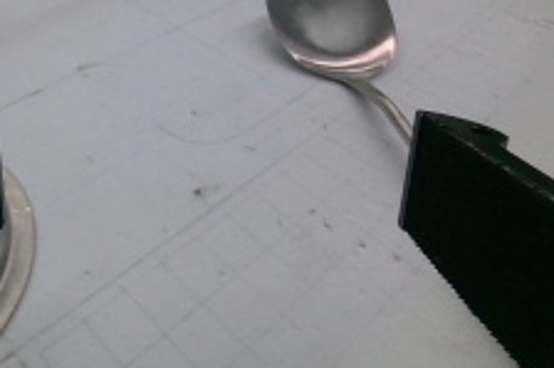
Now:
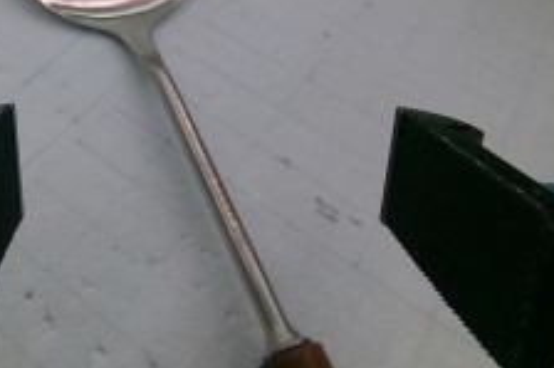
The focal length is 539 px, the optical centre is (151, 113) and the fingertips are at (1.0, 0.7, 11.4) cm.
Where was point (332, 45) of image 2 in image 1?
[501, 103]
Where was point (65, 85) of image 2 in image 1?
[314, 107]
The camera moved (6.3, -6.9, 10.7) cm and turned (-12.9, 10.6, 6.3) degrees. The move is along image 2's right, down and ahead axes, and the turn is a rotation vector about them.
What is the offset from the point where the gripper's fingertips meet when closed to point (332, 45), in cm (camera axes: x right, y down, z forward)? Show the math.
Match in image 1: (501, 103)
Lens distortion: small
Without the rotation = (501, 103) rotated by (12.9, -10.6, -6.3) degrees = (373, -46)
Parallax in y = -46 − 45 = -91 px
Pixels from centre = -46 − 113 = -159 px
Depth = (focal length × move down − pixels from centre × move ahead) / parallax = (539 × (-6.9) − (-159) × 10.7) / (-91) = (-3719.1 − (-1701.3)) / (-91) = -2017.8 / (-91) = 22.2 cm
Right of the camera = (x − centre x) × depth / focal length = (332 − 151) × 22.2 / 539 = 7.5 cm
Down from the camera = (y − centre y) × depth / focal length = (45 − 113) × 22.2 / 539 = -2.8 cm
Offset = (right, down, depth) − fingertips = (7.5, -2.8, 22.2) − (1.0, 0.7, 11.4) = (6.5, -3.5, 10.8) cm
Between the fingers? no
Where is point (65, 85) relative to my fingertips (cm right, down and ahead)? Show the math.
Match in image 1: (314, 107)
Lens distortion: small
Without the rotation = (314, 107) rotated by (12.9, -10.6, -6.3) degrees = (205, -27)
Parallax in x = 205 − 65 = 140 px
Pixels from centre = 205 − 151 = 54 px
Depth = (focal length × move right − pixels from centre × move ahead) / parallax = (539 × 6.3 − 54 × 10.7) / 140 = (3395.7 − 577.8) / 140 = 2817.9 / 140 = 20.1 cm
Right of the camera = (x − centre x) × depth / focal length = (65 − 151) × 20.1 / 539 = -3.2 cm
Down from the camera = (y − centre y) × depth / focal length = (85 − 113) × 20.1 / 539 = -1.0 cm
Offset = (right, down, depth) − fingertips = (-3.2, -1.0, 20.1) − (1.0, 0.7, 11.4) = (-4.2, -1.7, 8.7) cm
Between the fingers? no
